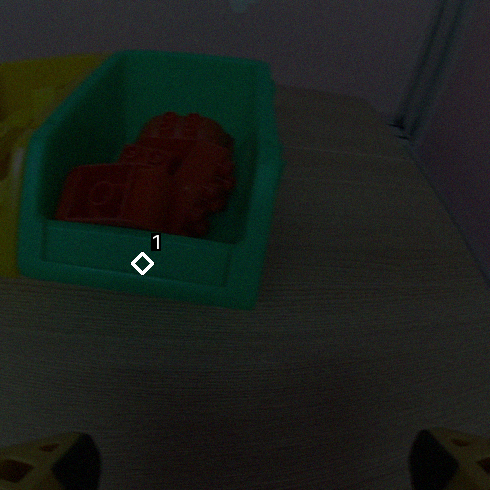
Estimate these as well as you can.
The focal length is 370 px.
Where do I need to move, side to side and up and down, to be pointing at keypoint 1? Just 4.8 cm to the left and 1.8 cm up.
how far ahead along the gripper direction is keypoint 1 Roughly 8.4 cm ahead of the tips.
